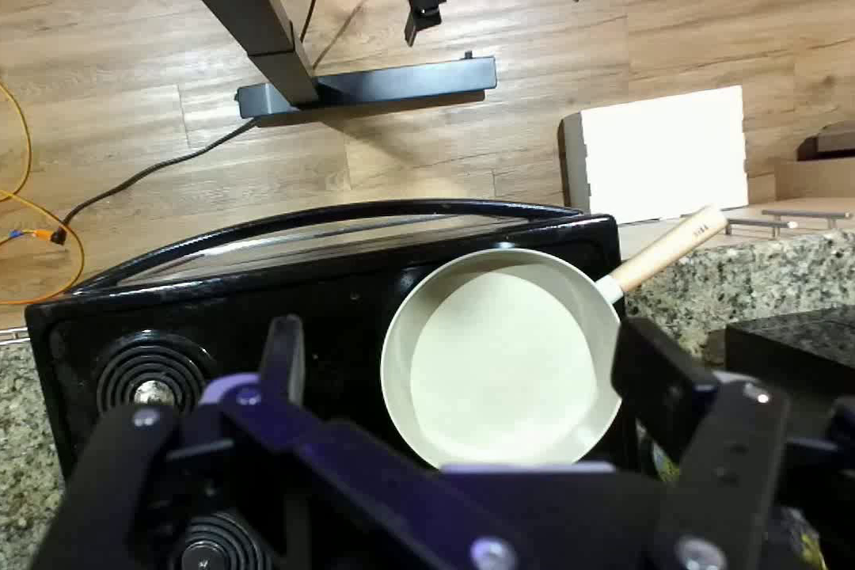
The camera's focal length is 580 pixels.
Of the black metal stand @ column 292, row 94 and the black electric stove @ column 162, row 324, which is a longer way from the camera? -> the black metal stand
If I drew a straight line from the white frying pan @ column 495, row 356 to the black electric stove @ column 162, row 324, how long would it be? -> 42.3 cm
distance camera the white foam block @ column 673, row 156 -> 143.4 cm
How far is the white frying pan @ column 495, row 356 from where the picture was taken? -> 72.4 cm
